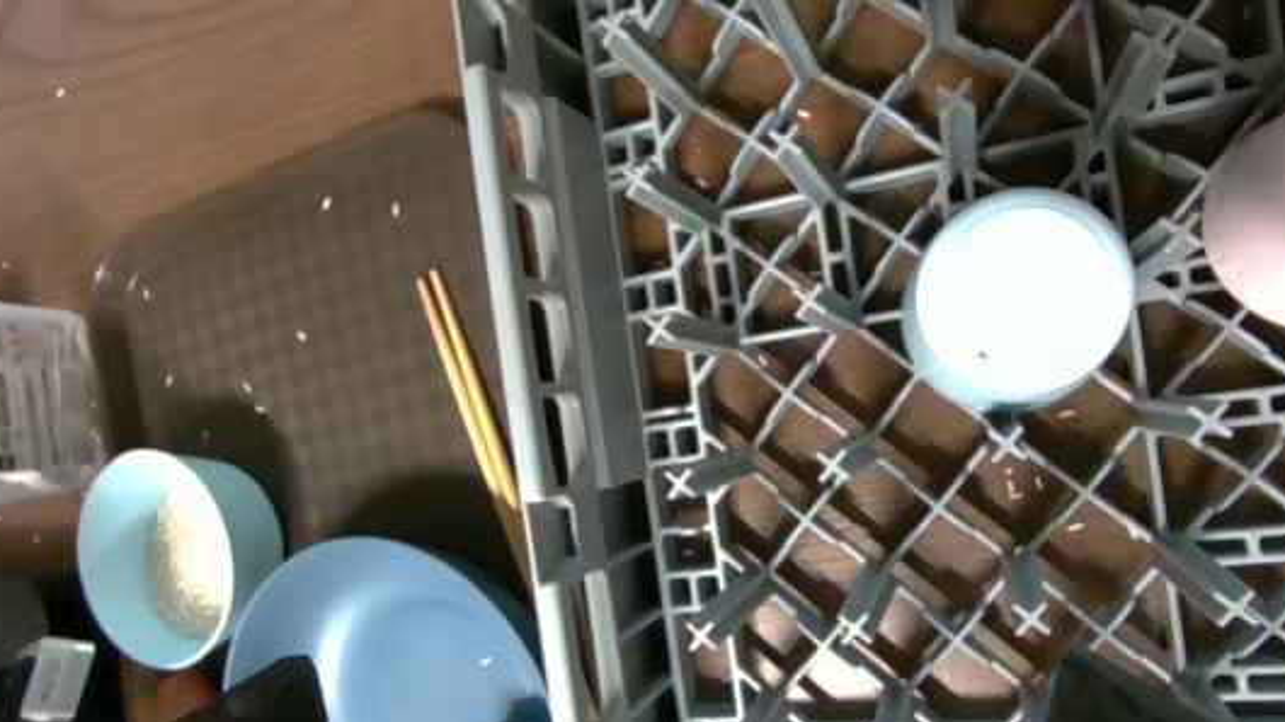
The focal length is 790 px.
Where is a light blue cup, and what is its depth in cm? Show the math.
Location: (132, 485)
Edge pixels: (110, 638), (227, 462)
Size in the image = sqrt((227 - 110)**2 + (638 - 462)**2) = 211 px
Physical size ~ 12.3 cm
Distance from the camera = focal length * physical size / size in the image = 790 * 12.3 / 211 = 46.1 cm
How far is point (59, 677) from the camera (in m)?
0.401
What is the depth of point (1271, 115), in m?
0.269
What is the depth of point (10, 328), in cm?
45.5
